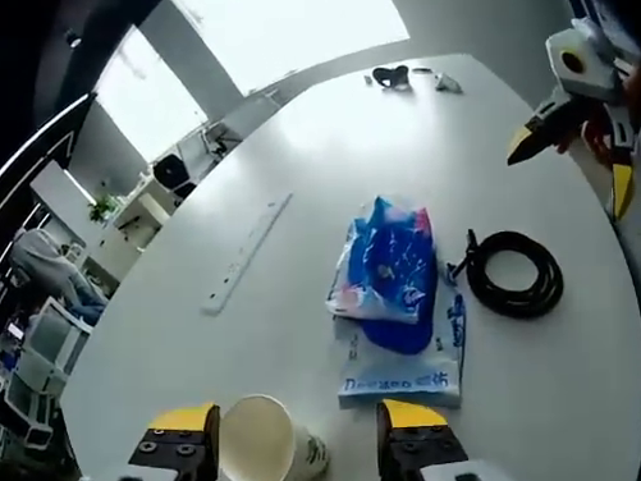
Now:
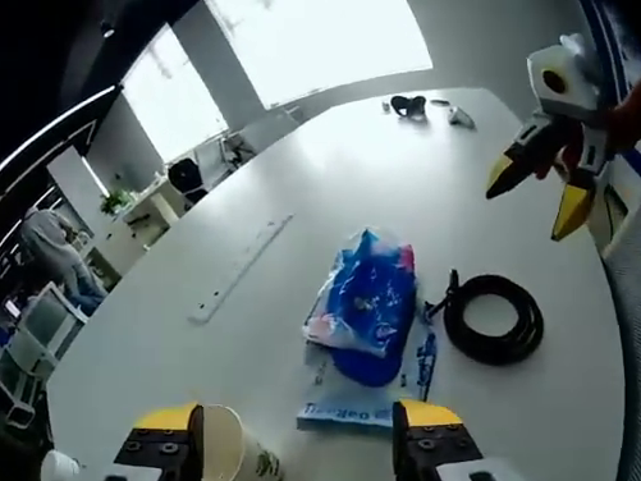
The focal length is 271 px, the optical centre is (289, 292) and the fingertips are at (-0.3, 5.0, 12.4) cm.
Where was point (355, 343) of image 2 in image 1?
[386, 312]
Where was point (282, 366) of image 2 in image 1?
[311, 345]
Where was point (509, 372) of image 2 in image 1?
[538, 325]
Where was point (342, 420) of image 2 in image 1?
[385, 391]
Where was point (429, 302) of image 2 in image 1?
[451, 263]
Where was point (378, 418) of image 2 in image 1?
[420, 385]
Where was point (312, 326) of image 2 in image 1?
[339, 300]
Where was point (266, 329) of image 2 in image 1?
[287, 310]
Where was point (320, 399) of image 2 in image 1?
[358, 374]
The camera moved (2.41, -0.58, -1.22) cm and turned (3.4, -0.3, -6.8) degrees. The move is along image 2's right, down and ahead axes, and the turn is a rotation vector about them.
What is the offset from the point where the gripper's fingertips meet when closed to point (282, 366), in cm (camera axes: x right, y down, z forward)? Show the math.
Same point in image 1: (311, 345)
Lens distortion: small
Without the rotation = (311, 345) rotated by (-3.4, 0.3, 6.8) degrees = (305, 364)
Disparity in x = 305 - 282 = 23 px
Pixels from centre = 305 - 289 = 16 px
Depth = (focal length * move right - pixels from centre * move ahead) / disparity = (271 * 2.41 - 16 * (-1.22)) / 23 = (653.11 - (-19.52)) / 23 = 672.63 / 23 = 29.2 cm
Right of the camera ≈ -0.9 cm
Down from the camera ≈ 8.2 cm
Offset = (right, down, depth) - fingertips = (-0.9, 8.2, 29.2) - (-0.3, 5.0, 12.4) = (-0.6, 3.2, 16.8) cm
Between the fingers? no
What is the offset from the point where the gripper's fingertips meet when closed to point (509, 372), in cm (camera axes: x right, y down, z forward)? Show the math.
Same point in image 1: (538, 325)
Lens distortion: too large to triangulate
Estimated depth ≈ 17.8 cm
Right of the camera ≈ 20.0 cm
Down from the camera ≈ 7.3 cm
Offset = (right, down, depth) - fingertips = (20.0, 7.3, 17.8) - (-0.3, 5.0, 12.4) = (20.3, 2.3, 5.4) cm
Between the fingers? no
